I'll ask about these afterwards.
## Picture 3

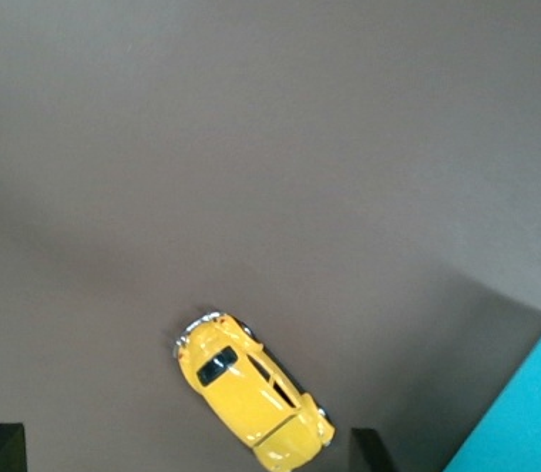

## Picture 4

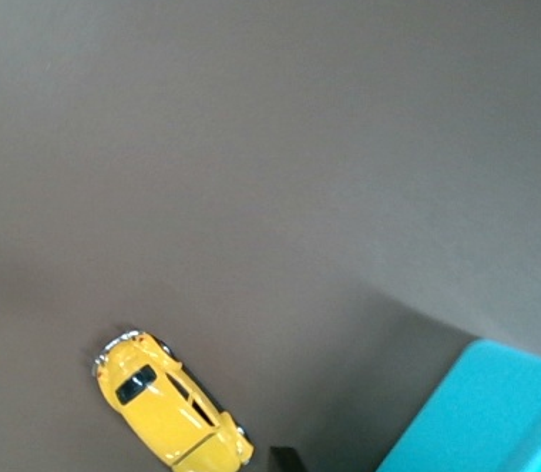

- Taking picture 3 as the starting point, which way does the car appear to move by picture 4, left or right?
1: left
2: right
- 1
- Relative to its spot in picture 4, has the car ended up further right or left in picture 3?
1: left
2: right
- 2
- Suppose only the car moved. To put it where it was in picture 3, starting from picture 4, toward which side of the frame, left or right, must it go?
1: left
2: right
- 2
